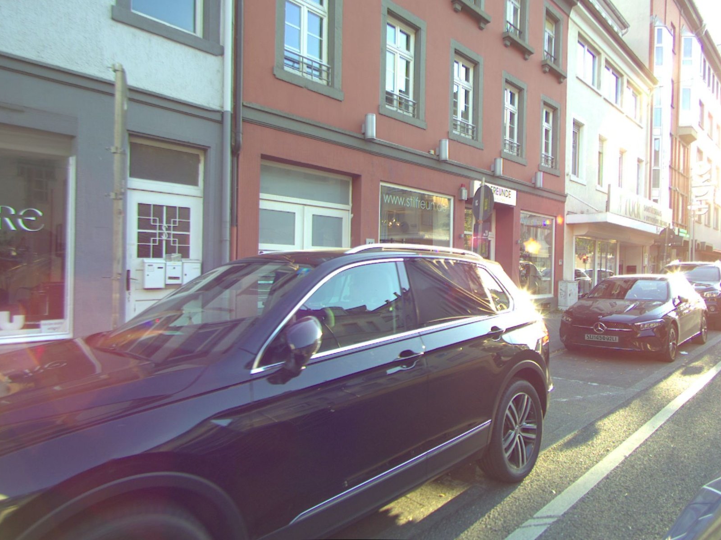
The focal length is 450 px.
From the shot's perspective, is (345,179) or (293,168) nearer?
(293,168)

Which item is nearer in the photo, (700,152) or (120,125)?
(120,125)

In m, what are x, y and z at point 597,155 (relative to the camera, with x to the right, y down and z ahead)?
(8.74, -4.10, 16.53)

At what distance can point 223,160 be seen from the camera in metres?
6.44

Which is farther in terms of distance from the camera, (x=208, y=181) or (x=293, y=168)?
(x=293, y=168)

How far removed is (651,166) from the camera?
21.0 meters

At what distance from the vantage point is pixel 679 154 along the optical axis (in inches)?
982

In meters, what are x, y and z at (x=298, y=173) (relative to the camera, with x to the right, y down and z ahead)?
(-1.09, -1.62, 7.79)

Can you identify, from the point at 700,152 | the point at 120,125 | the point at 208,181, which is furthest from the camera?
the point at 700,152

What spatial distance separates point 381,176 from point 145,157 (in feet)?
14.2

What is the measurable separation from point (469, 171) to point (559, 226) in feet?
18.0

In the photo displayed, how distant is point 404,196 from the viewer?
36.1 ft

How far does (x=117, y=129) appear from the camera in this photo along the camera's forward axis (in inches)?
135

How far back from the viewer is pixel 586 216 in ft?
47.5

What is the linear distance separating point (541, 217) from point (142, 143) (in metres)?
13.3

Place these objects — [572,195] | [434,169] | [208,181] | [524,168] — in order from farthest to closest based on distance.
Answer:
[572,195] → [524,168] → [434,169] → [208,181]

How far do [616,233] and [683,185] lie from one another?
1274 centimetres

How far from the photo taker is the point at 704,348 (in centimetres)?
871

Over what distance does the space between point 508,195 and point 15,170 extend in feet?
35.6

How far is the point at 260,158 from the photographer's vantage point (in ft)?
22.8

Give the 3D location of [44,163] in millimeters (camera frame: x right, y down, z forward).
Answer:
(-3614, -1174, 5081)

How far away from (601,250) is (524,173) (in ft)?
20.4

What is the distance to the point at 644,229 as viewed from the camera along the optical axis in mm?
17807
